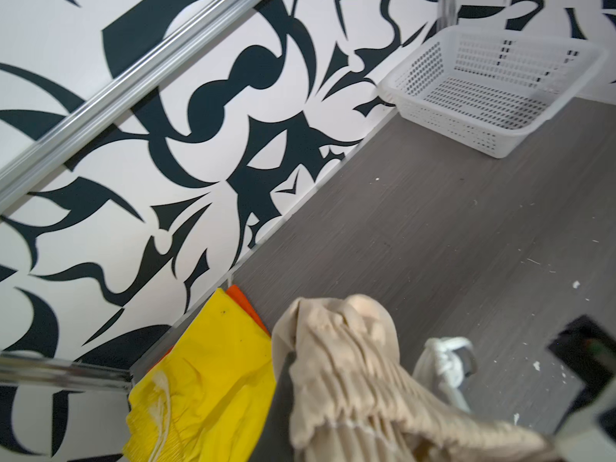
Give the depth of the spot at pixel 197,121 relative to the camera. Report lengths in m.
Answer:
Its depth is about 0.463 m.
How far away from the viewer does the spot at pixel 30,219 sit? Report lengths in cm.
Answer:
Depth: 38.7 cm.
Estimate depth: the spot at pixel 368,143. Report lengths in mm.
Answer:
Its depth is about 703 mm.
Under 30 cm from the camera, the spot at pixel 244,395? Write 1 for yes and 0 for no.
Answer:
0
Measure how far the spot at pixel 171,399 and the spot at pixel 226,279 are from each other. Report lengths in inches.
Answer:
Estimated: 10.4 in.
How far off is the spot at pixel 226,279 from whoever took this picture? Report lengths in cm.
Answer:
Somewhere near 66.9 cm.
